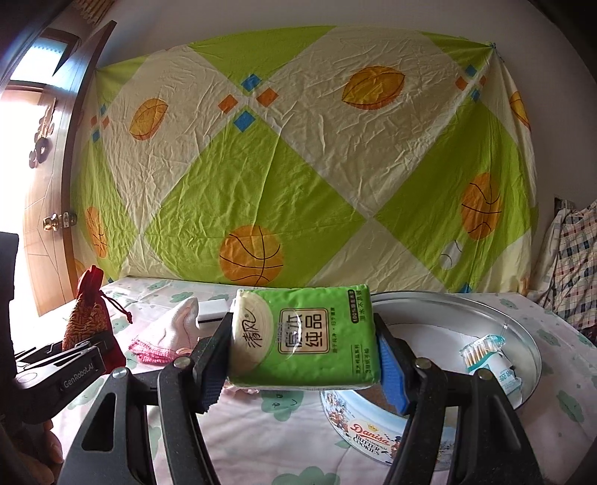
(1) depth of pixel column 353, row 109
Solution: Around 391 millimeters.
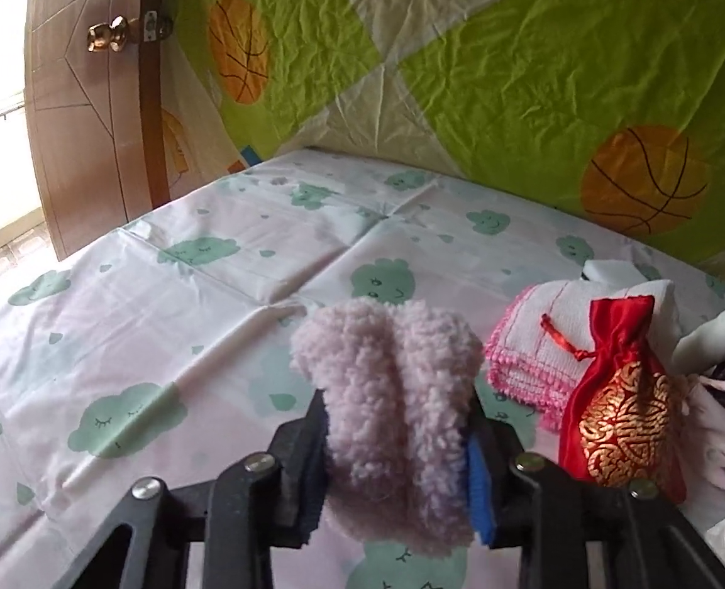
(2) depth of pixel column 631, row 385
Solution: Around 144 millimeters.
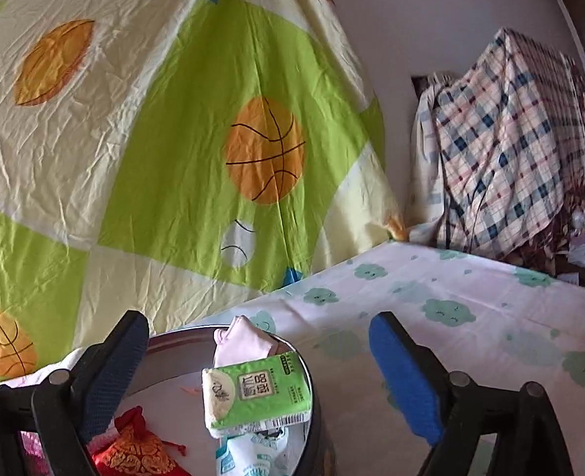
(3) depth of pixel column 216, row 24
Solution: Around 382 millimeters.
